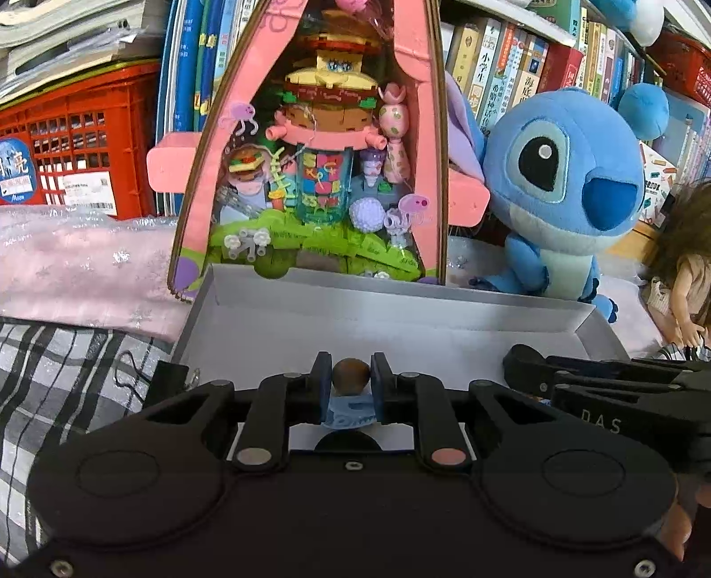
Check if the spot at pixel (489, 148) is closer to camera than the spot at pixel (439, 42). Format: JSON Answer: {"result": false}
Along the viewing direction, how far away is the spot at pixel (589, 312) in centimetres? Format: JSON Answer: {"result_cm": 22.7}
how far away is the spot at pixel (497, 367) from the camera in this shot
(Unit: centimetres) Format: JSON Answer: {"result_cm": 19.7}
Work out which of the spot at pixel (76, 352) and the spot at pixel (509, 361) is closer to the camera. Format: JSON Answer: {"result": "spot at pixel (76, 352)"}
